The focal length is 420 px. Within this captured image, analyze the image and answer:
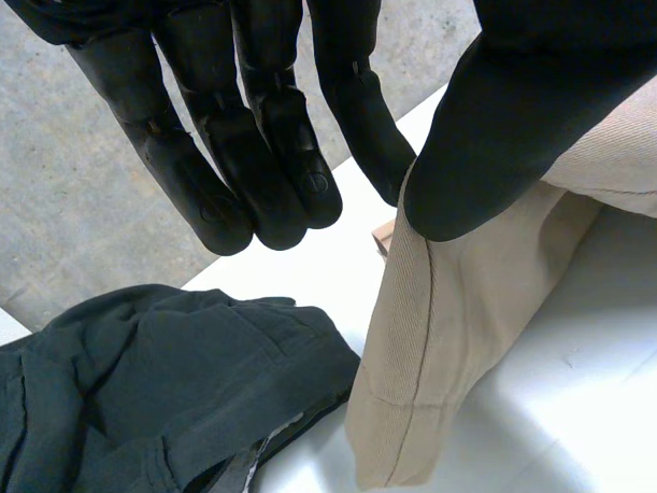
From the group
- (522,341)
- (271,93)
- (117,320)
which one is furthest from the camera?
(117,320)

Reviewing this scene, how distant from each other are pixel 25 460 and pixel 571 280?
1.015ft

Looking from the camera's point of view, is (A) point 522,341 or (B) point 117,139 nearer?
(A) point 522,341

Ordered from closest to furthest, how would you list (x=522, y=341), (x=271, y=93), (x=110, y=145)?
(x=271, y=93)
(x=522, y=341)
(x=110, y=145)

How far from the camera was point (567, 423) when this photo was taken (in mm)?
164

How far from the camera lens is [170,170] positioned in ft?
0.384

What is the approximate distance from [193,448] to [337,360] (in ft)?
0.288

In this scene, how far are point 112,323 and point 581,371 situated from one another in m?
0.348

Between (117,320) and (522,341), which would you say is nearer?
(522,341)

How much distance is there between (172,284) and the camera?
0.645m

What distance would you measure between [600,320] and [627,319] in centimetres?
1.0

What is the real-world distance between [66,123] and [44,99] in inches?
1.37

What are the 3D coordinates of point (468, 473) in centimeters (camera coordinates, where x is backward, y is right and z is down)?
(-17.4, 5.9, 9.5)

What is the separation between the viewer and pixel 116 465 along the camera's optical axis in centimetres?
22.0

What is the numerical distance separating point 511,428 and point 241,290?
1.173 ft

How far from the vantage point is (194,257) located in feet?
2.117

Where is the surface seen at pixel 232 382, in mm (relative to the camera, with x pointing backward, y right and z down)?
(-248, -57, 81)

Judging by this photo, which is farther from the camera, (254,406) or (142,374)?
(142,374)

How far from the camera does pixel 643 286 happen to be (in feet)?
0.609

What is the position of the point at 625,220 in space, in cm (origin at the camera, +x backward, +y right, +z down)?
(-21.9, 15.5, -1.4)

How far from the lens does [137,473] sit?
0.670 feet

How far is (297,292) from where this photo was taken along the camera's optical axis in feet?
1.300

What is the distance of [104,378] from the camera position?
1.051ft
